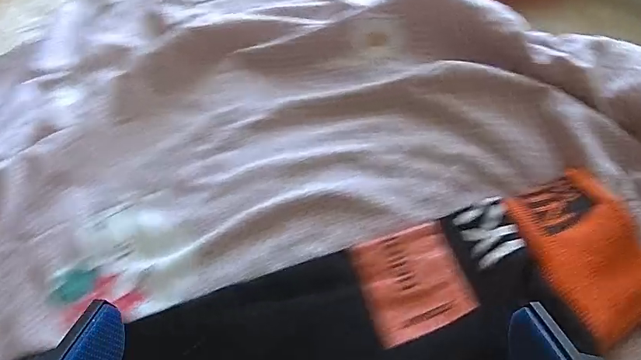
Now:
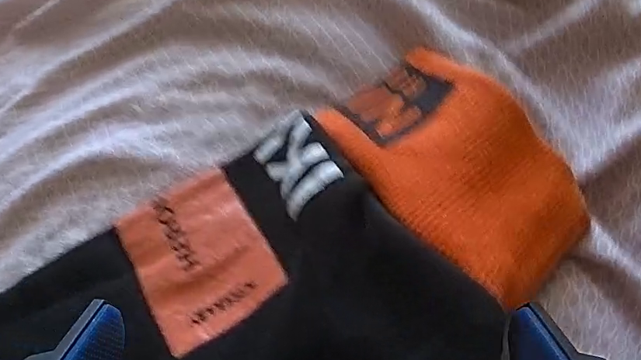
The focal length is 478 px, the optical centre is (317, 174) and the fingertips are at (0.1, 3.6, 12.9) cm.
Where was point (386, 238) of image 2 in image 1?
[543, 293]
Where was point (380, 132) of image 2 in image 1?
[546, 223]
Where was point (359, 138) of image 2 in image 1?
[533, 225]
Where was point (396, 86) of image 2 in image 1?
[560, 194]
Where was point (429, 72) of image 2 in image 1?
[581, 187]
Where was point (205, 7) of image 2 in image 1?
[426, 92]
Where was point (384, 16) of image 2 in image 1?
[554, 134]
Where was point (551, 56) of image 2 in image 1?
out of view
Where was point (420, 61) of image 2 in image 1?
[576, 177]
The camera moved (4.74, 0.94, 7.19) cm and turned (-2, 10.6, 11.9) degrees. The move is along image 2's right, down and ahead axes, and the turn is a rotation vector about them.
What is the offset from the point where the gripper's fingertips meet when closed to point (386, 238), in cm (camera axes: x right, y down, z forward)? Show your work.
In image 1: (543, 293)
Lens distortion: too large to triangulate
Estimated depth ≈ 11.3 cm
Right of the camera = (x - centre x) * depth / focal length = (386 - 317) * 11.3 / 478 = 1.6 cm
Down from the camera = (y - centre y) * depth / focal length = (238 - 174) * 11.3 / 478 = 1.5 cm
Offset = (right, down, depth) - fingertips = (1.6, 1.5, 11.3) - (0.1, 3.6, 12.9) = (1.5, -2.1, -1.6) cm
Between the fingers? no
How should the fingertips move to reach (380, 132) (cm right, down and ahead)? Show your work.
In image 1: (546, 223)
Lens distortion: too large to triangulate
Estimated depth ≈ 13.4 cm
Right of the camera = (x - centre x) * depth / focal length = (380 - 317) * 13.4 / 478 = 1.8 cm
Down from the camera = (y - centre y) * depth / focal length = (132 - 174) * 13.4 / 478 = -1.2 cm
Offset = (right, down, depth) - fingertips = (1.8, -1.2, 13.4) - (0.1, 3.6, 12.9) = (1.7, -4.8, 0.5) cm
Between the fingers? no
